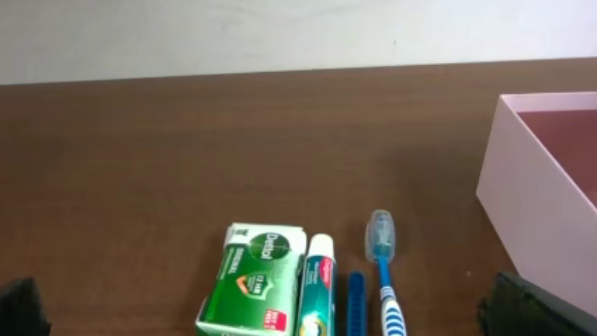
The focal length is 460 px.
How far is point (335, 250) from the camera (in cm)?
34.2
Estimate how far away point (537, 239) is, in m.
0.290
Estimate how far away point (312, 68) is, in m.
0.632
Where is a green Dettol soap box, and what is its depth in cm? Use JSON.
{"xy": [249, 307], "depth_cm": 26.7}
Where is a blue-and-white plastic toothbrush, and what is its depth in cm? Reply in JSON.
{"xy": [381, 228], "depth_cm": 32.5}
